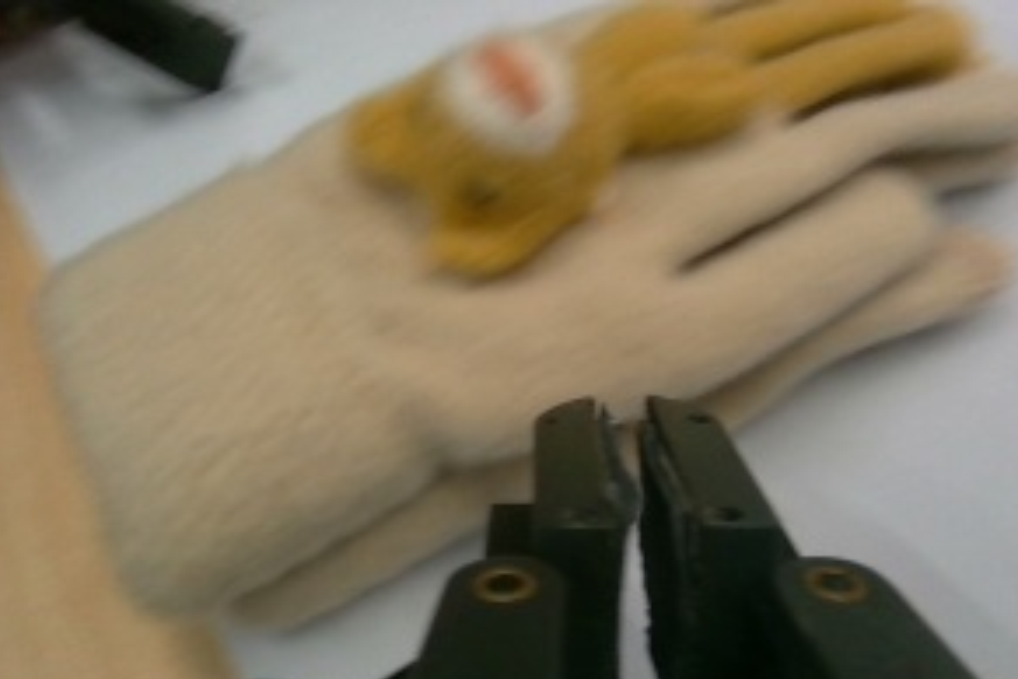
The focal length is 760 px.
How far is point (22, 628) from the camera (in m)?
0.16
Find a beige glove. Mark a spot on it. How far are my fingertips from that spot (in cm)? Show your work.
Where the fingertips would meet: at (615, 463), depth ≈ 11.2 cm
Beige glove: at (306, 386), depth ≈ 13.0 cm
Ahead = object depth - fingertip depth = 13.0 - 11.2 = 1.8 cm
Right of the fingertips ≈ -5.1 cm
Down from the fingertips ≈ -1.2 cm
Total distance = √(ahead² + right² + down²) = √(1.8² + (-5.1)² + (-1.2)²) = 5.5 cm
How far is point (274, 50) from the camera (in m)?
0.25
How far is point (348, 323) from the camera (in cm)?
13.6
